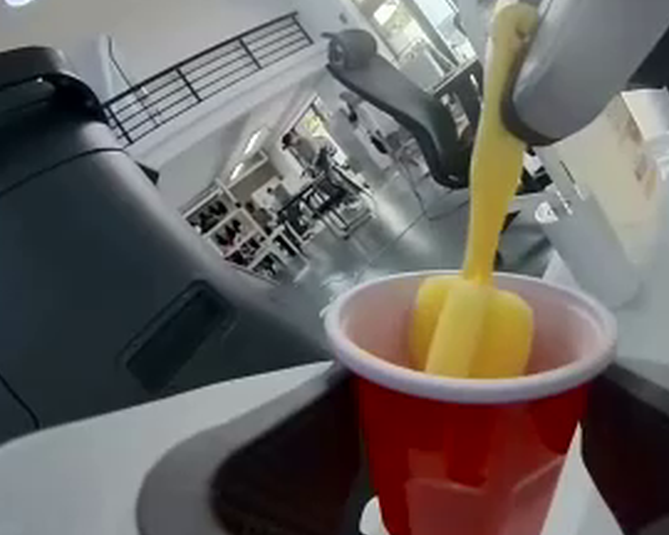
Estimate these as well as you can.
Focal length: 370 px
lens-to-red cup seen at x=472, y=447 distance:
0.084 m
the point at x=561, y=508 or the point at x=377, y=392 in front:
the point at x=377, y=392
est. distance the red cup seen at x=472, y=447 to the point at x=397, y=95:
1.435 m
